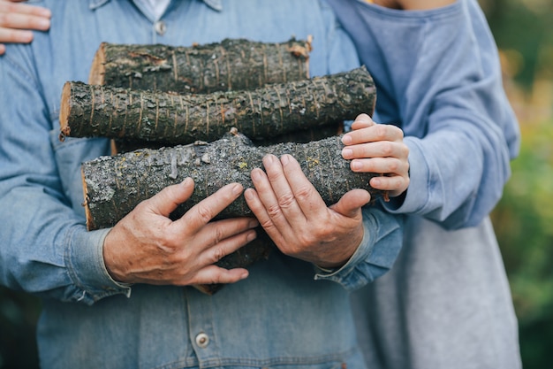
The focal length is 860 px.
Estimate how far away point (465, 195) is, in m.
1.108
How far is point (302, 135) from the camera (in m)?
1.076
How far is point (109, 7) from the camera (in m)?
1.121
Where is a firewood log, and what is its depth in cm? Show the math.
Pixel: (214, 110)
Edge pixels: (60, 118), (373, 99)
Apparent span = sqrt((373 - 60)**2 + (118 - 99)**2) = 314 px
Physical span ~ 37.0 cm
Depth = focal length * physical span / apparent span = 860 * 37.0 / 314 = 101.3 cm
